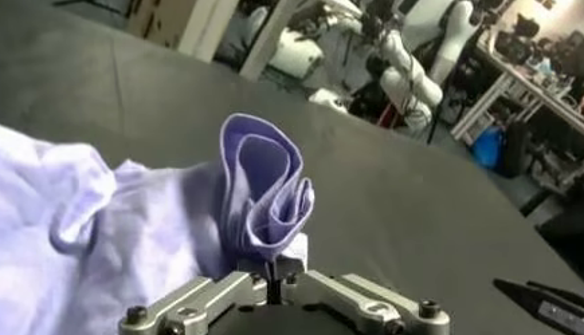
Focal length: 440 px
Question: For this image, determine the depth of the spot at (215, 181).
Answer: 0.26 m.

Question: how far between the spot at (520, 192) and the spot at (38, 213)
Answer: 3.91 m.

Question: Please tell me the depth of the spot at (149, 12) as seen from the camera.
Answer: 1.53 m.

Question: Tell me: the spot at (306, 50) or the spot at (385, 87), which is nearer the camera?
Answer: The spot at (385, 87).

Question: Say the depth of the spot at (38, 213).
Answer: 0.23 m.

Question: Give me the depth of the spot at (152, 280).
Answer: 0.24 m.

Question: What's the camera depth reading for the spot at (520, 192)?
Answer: 3.63 m.

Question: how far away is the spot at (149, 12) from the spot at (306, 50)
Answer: 1.53 m.

